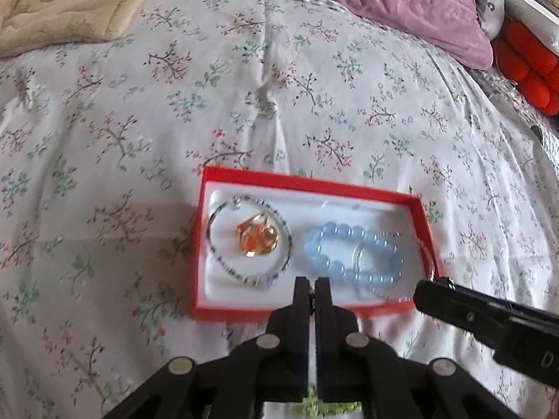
open gripper how much for the small gold charm at (257, 236)?
Approximately 2.6 cm.
Straight-line distance, the red jewelry box at (207, 310) to the small gold charm at (257, 236)?
The distance is about 5.9 cm.
